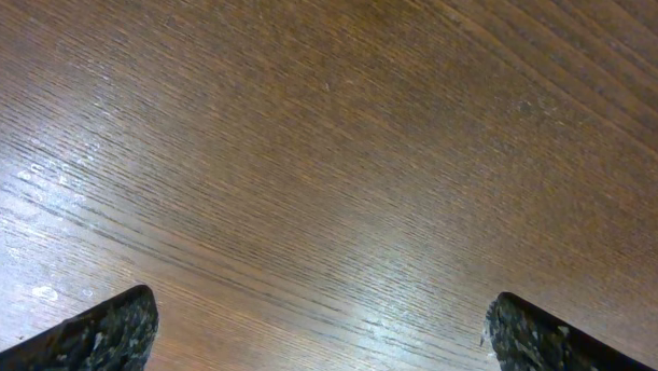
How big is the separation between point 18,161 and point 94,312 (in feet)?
0.453

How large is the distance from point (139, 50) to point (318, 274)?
13.2cm

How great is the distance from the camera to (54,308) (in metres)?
0.205

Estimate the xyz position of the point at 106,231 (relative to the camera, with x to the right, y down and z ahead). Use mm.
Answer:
(-114, 23, 179)

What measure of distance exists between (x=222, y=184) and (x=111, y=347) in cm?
9.6

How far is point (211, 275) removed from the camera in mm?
189

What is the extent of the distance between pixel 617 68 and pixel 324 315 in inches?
7.03

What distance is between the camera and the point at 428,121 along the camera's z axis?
0.148 metres

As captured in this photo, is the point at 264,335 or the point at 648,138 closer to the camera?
the point at 648,138

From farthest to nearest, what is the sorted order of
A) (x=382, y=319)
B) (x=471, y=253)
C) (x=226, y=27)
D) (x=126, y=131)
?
(x=382, y=319) → (x=471, y=253) → (x=126, y=131) → (x=226, y=27)

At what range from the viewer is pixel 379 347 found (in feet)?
0.682

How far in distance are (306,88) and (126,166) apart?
9.3 cm

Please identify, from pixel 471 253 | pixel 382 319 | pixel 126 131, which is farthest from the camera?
pixel 382 319

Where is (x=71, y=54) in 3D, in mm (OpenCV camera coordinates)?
(-105, -53, 142)

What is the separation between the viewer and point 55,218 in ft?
0.582

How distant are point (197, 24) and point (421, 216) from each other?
0.417 feet

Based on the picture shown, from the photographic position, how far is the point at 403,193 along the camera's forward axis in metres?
0.163

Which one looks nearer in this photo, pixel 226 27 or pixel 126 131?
pixel 226 27

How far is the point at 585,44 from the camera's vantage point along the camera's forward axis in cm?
13.2

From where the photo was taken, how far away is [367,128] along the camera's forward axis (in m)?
0.150

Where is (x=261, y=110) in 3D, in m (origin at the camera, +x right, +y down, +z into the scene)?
(-0.029, -0.032, 0.149)

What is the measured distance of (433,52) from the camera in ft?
0.446
